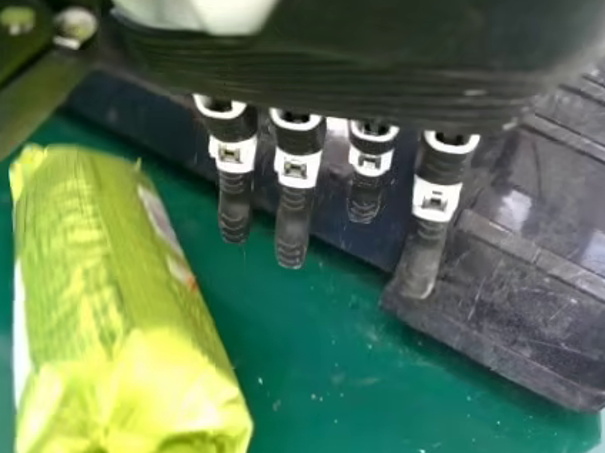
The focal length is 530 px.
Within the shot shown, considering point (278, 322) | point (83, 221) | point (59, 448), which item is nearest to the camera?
point (59, 448)

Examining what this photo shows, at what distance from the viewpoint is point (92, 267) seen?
5.55 inches

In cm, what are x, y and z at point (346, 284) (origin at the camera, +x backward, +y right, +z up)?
(-26.1, 2.1, -2.9)

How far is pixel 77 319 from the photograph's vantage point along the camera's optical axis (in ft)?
0.417

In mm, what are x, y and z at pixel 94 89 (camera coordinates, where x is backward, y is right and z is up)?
(-307, -126, 84)

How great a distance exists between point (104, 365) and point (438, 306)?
142 millimetres

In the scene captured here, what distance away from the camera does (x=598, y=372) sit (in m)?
0.190

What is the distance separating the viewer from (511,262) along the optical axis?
0.645 ft

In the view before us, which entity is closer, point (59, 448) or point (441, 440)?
point (59, 448)

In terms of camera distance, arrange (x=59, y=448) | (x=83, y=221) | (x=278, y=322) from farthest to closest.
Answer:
(x=278, y=322)
(x=83, y=221)
(x=59, y=448)

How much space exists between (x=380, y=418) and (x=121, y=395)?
10.8 cm

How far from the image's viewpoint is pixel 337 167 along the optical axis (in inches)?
9.96

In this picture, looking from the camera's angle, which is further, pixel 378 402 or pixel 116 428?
pixel 378 402

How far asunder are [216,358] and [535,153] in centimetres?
13.1

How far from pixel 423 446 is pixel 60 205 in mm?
152

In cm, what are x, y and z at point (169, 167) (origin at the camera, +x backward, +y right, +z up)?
(-30.7, -7.8, 3.5)

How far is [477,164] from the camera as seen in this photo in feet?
0.631

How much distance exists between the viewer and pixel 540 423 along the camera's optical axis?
0.207 metres

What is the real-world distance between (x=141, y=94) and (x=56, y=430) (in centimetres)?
22.2

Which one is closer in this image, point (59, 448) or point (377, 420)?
point (59, 448)

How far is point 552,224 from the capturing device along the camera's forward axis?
18.4 centimetres

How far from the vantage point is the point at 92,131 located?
31.9 cm

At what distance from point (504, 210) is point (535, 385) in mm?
78
